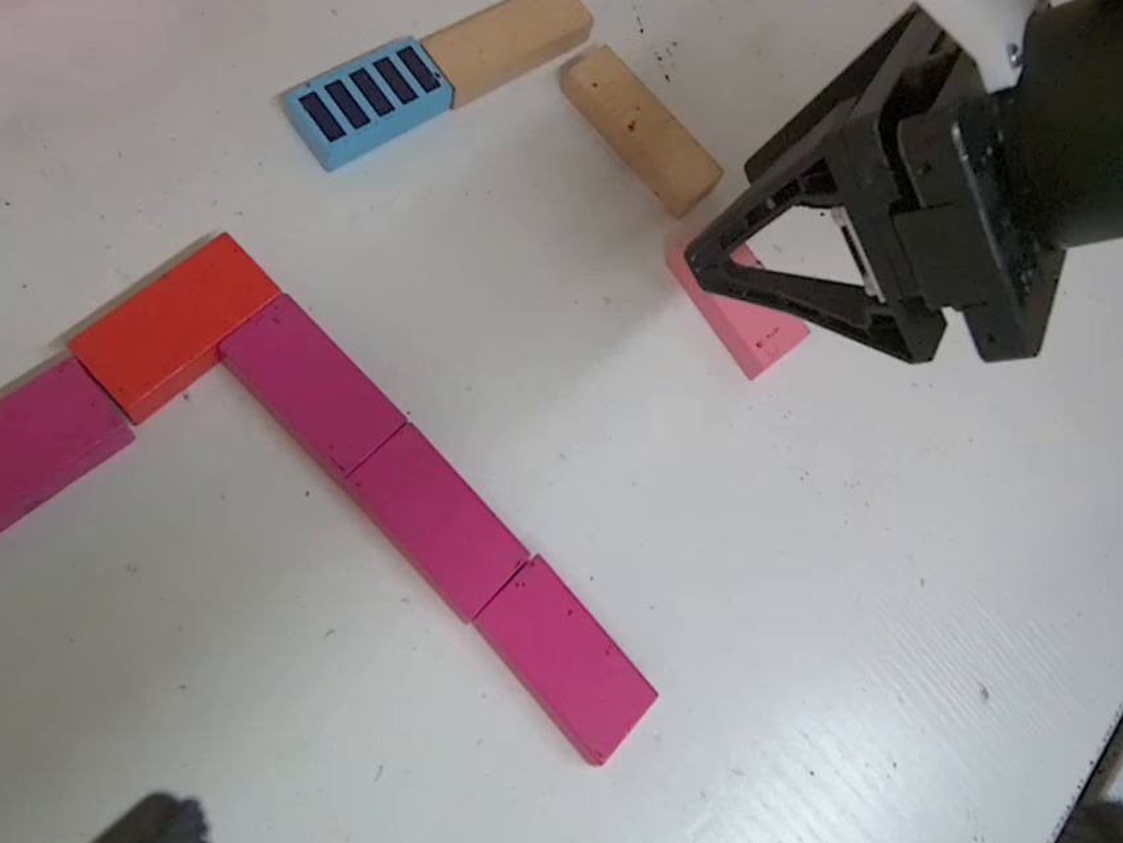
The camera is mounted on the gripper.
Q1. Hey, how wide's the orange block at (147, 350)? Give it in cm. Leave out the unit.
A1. 3.2

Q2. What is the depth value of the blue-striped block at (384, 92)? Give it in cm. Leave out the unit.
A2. 34.1

